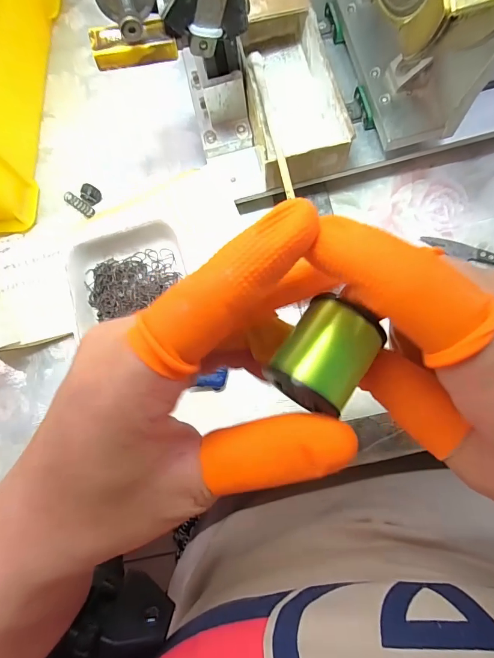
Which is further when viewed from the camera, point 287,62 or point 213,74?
point 287,62

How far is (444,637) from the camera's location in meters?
0.152

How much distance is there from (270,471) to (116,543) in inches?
2.06

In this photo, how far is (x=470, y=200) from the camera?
0.256m

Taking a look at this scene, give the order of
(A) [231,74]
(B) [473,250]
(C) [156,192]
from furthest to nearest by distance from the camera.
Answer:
(C) [156,192], (B) [473,250], (A) [231,74]

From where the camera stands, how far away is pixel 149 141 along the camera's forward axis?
29.7cm

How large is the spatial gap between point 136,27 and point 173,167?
0.435 ft

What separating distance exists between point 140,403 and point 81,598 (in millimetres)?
144

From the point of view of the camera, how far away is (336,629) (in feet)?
0.521

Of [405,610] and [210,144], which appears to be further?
[210,144]

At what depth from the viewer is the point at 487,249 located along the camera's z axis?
25.1 cm

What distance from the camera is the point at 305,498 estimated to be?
260 millimetres

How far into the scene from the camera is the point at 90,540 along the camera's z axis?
110mm

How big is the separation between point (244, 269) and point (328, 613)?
0.540ft

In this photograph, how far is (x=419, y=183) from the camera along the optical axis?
26.1cm

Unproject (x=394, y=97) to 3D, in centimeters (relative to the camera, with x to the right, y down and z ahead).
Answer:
(9.0, -14.2, 23.2)

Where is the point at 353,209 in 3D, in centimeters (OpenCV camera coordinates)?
(7.5, -8.4, 26.6)

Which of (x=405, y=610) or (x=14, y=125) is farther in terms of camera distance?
(x=14, y=125)

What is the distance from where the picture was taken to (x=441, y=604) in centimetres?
16.5

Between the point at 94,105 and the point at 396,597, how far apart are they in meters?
0.382

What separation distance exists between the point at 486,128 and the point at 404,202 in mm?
63

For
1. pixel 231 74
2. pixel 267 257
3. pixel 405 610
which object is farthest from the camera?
pixel 231 74

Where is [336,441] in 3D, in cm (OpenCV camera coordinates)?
(2.5, 3.2, 10.6)
